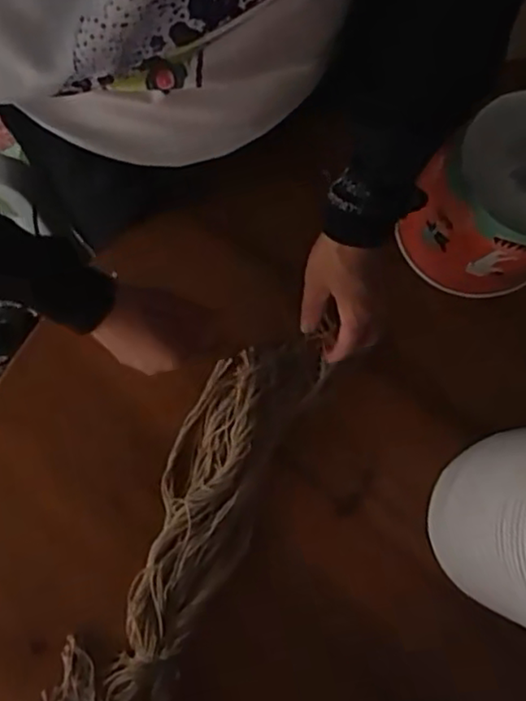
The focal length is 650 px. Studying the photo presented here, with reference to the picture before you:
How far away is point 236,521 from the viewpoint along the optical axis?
596 mm

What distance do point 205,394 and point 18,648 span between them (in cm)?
28.3

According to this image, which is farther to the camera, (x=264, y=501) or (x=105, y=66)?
(x=264, y=501)

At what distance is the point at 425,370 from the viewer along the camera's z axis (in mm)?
652

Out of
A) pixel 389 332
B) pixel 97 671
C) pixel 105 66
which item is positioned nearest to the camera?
pixel 105 66

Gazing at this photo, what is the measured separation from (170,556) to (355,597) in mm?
167

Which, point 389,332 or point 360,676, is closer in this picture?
point 360,676

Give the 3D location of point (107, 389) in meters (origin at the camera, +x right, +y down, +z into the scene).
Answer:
(-0.157, 0.038, 0.636)

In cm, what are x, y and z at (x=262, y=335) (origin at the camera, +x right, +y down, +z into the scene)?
(-0.4, -1.5, 62.6)

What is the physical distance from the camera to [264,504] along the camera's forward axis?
60.4 centimetres

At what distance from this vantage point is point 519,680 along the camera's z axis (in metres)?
0.615

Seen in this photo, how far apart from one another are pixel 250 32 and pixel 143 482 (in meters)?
0.420

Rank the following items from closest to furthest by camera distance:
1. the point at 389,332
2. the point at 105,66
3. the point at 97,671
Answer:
the point at 105,66 < the point at 97,671 < the point at 389,332

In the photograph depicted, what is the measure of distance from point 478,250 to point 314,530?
0.287m

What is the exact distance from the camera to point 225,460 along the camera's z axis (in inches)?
23.38

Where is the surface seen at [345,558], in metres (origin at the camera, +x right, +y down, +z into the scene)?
(0.070, 0.185, 0.605)

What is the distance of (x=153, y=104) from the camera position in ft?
1.231

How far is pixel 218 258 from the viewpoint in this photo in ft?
2.004

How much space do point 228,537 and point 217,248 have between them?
26.5 centimetres

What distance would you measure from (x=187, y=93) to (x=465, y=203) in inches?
10.77

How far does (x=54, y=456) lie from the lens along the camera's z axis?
0.625m

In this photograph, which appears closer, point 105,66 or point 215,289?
point 105,66

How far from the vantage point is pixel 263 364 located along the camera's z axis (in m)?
0.624
